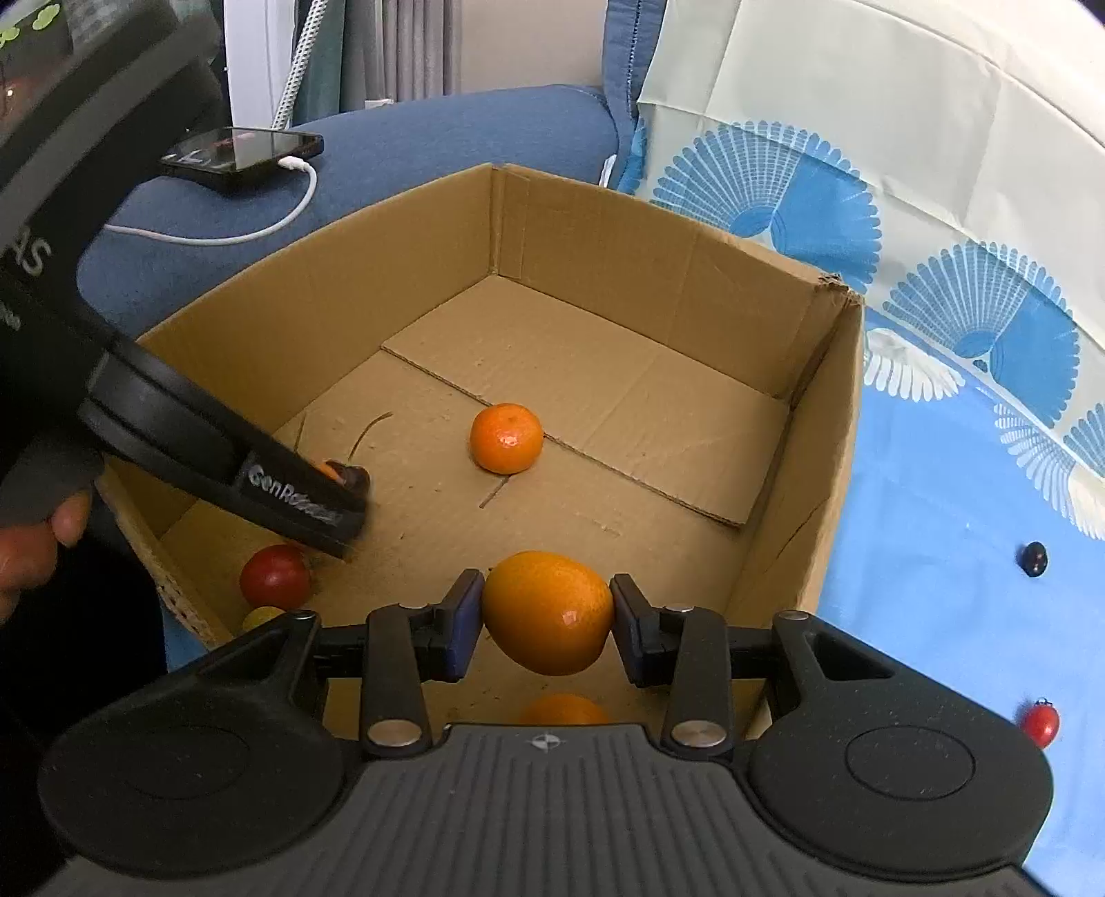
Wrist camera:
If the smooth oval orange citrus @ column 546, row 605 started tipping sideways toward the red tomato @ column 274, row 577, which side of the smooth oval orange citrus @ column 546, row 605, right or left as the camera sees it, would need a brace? left
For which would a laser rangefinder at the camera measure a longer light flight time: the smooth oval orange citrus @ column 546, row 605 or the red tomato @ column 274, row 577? the red tomato
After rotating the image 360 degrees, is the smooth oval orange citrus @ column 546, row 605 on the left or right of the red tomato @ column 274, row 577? right
